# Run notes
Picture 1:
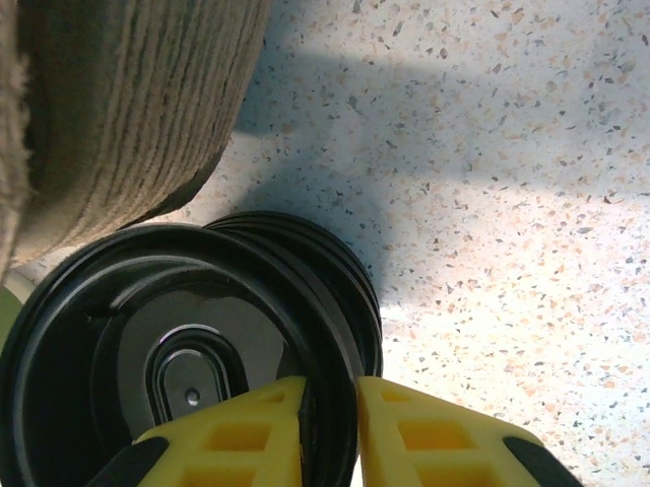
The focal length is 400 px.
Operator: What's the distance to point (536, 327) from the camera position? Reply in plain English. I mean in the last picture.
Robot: From where the picture was taken, point (536, 327) is about 161mm away.
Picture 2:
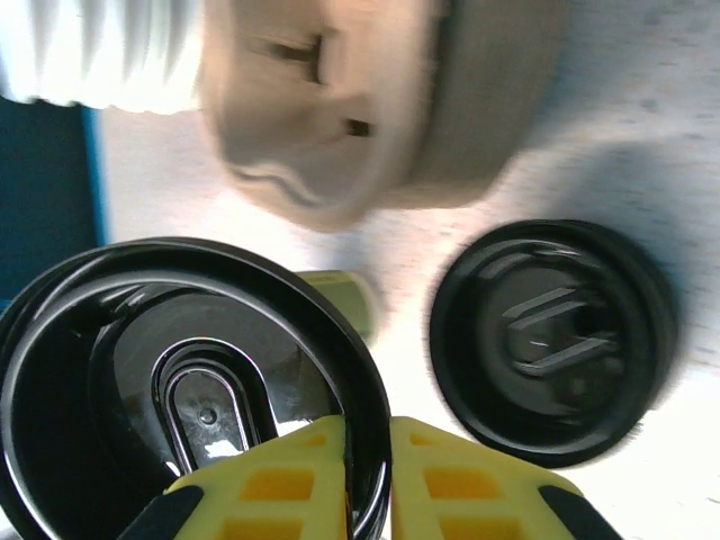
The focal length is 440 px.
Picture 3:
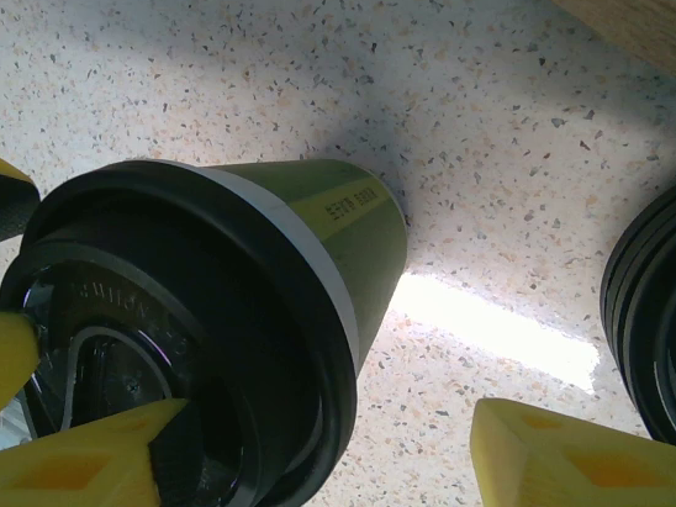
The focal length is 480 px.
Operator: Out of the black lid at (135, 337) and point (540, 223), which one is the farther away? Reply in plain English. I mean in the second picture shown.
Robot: Between point (540, 223) and the black lid at (135, 337), the one that lies farther from the camera is point (540, 223).
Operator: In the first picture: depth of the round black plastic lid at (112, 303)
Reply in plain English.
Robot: The image puts the round black plastic lid at (112, 303) at a depth of 111mm.
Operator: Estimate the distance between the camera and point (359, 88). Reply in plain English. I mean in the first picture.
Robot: Looking through the camera, point (359, 88) is about 145mm away.
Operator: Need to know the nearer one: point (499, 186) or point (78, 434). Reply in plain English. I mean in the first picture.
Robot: Out of point (499, 186) and point (78, 434), closest to the camera is point (78, 434).
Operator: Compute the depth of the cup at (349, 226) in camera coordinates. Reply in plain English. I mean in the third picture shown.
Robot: From the look of it, the cup at (349, 226) is 132mm from the camera.
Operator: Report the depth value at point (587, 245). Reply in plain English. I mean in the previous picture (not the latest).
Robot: Point (587, 245) lies at roughly 148mm from the camera.
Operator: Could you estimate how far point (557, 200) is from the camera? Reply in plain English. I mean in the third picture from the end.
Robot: The z-distance from the camera to point (557, 200) is 146mm.
